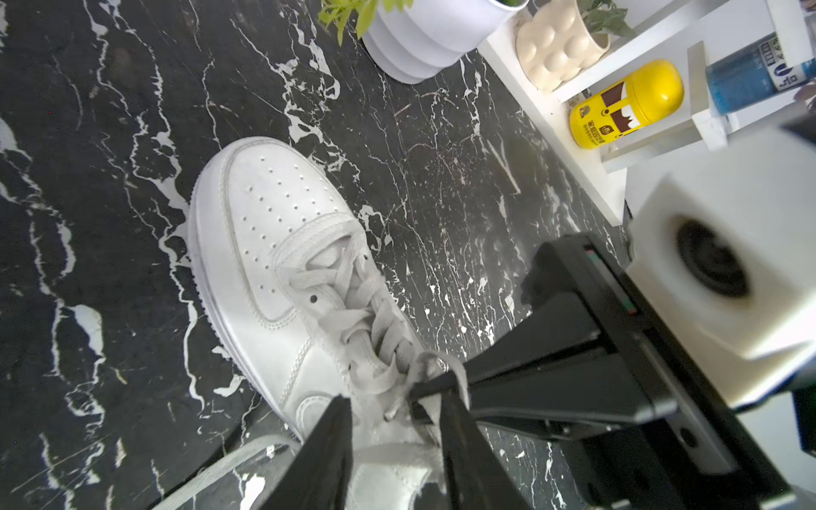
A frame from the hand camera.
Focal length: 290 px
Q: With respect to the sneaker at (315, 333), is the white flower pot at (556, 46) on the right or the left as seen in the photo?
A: right
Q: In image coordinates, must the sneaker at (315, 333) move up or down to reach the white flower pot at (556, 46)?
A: up
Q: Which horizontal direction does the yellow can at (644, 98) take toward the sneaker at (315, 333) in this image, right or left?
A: left
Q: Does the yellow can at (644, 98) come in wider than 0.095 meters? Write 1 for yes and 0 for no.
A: 0
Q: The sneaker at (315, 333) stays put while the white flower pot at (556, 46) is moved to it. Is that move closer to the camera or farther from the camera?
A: closer
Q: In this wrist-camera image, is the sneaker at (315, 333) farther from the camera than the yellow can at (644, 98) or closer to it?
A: closer
